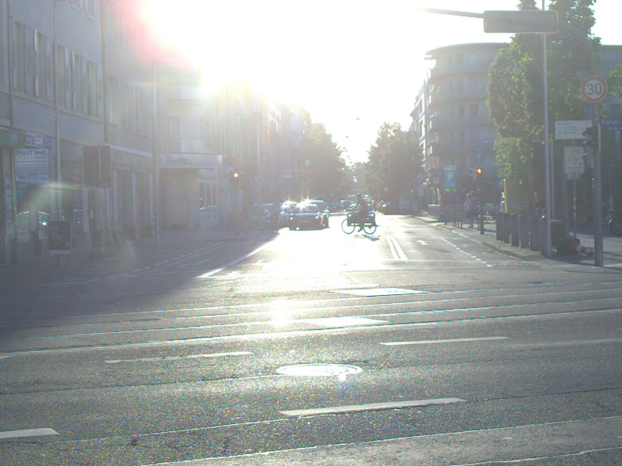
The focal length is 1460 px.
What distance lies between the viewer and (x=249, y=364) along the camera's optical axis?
13681 mm

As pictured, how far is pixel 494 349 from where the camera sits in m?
14.6

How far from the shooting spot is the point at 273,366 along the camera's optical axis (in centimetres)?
1368

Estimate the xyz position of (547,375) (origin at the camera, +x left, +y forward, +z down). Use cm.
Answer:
(-203, 1254, 122)

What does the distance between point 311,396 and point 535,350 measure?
3836 millimetres

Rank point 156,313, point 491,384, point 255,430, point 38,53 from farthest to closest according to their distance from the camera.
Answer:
point 38,53 > point 156,313 > point 491,384 > point 255,430

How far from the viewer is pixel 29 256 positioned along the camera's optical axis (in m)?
42.0

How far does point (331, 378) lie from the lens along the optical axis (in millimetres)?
12581

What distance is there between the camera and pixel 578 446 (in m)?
9.18

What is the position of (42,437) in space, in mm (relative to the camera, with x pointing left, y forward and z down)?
(1792, 9789, 1358)

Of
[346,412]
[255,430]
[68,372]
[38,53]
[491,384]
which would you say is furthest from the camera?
[38,53]

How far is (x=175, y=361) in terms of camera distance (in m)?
14.1

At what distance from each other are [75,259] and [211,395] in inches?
1096

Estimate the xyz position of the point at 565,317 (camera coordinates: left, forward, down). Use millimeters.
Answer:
(-3138, 18002, 1041)

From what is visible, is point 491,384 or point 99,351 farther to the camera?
point 99,351

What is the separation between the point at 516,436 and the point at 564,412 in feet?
3.33

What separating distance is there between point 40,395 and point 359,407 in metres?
2.71

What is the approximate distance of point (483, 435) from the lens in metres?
9.48

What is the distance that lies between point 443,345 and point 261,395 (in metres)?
3.90

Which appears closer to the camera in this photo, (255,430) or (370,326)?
(255,430)

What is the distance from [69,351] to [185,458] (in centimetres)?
640

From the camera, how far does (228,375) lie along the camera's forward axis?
12.9 metres

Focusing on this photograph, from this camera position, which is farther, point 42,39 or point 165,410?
point 42,39
